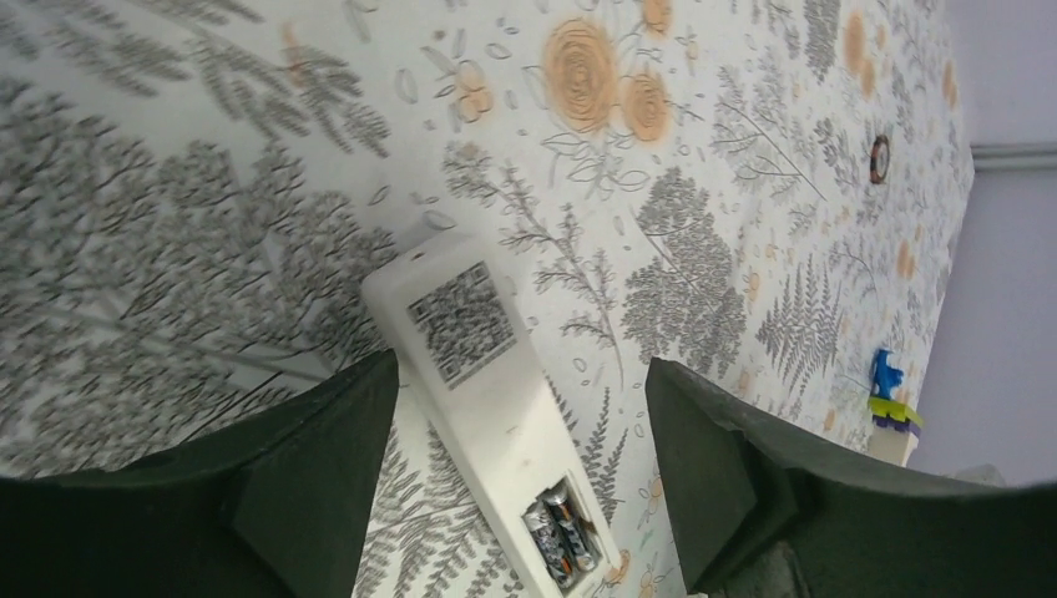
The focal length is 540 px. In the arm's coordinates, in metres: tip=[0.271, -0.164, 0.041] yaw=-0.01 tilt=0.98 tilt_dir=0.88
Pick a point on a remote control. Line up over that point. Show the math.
Remote control: pixel (480, 361)
Spot straight below the gripper: (495, 363)
Error right in the image ~ -0.005 m
Error up in the image ~ 0.002 m
Image right, in the arm's axes = (cos(yaw), sin(yaw)) = (cos(-0.01), sin(-0.01)) = (1.000, -0.010)
Image up, in the arm's axes = (-sin(yaw), cos(yaw)) = (0.010, 1.000)
Move = error right * image right + error up * image up = -0.005 * (1.000, -0.010) + 0.002 * (0.010, 1.000) = (-0.005, 0.002) m
New position = tip + move = (0.271, -0.164) + (-0.005, 0.002) = (0.266, -0.162) m
Distance to move = sqrt((-0.005)**2 + 0.002**2) = 0.005 m
Lined up before moving (within 0.02 m)? 0.005 < 0.02, so yes
